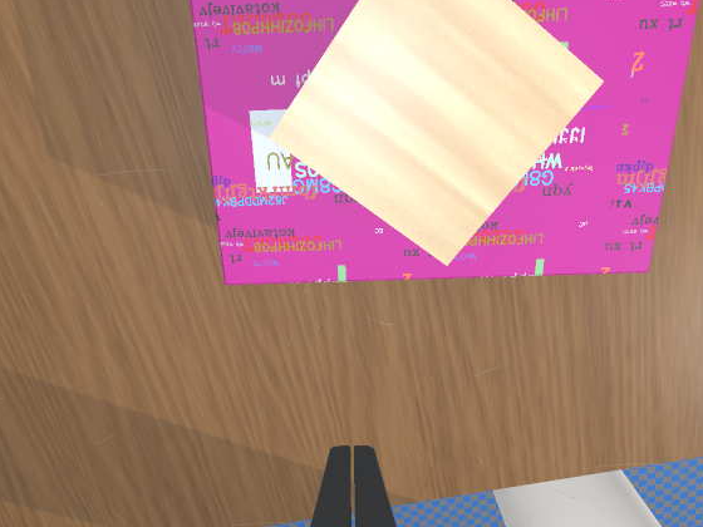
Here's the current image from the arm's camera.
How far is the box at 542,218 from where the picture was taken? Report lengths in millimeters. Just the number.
168
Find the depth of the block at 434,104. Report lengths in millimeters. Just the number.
108
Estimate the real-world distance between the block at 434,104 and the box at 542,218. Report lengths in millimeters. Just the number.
76
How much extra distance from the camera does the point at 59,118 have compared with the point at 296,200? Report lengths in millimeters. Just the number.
37
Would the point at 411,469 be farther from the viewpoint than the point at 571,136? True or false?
True
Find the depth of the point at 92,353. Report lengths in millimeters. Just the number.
236
